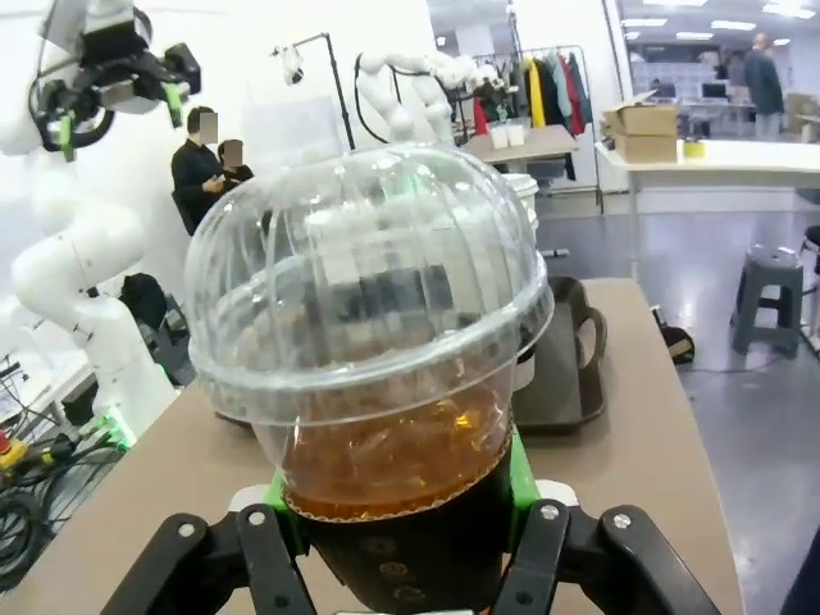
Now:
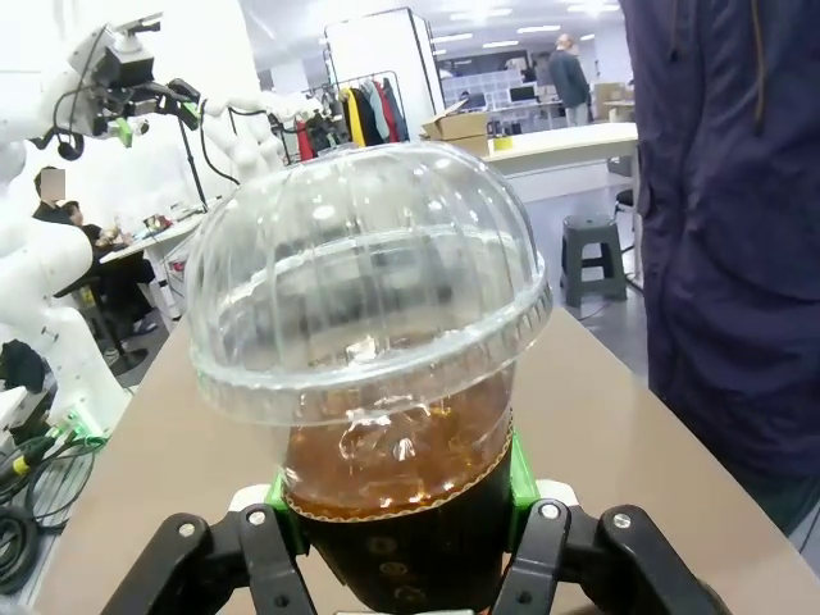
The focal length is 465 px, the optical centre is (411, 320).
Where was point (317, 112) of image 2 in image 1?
[486, 80]
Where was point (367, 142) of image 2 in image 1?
[545, 120]
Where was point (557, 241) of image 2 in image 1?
[736, 272]
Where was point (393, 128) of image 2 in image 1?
[576, 108]
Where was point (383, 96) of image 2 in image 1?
[568, 72]
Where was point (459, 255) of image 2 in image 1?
moved
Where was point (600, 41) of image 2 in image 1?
[794, 48]
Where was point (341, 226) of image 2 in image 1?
moved
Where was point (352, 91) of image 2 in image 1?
[535, 62]
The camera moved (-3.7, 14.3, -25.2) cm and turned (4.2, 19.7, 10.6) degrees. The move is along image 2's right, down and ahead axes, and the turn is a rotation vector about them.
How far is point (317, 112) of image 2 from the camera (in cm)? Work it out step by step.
Same point in image 1: (486, 80)
Lens distortion: too large to triangulate
Estimated depth ≈ 227.8 cm
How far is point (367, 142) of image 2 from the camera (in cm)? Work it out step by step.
Same point in image 1: (545, 120)
Lens distortion: too large to triangulate
Estimated depth ≈ 396.1 cm
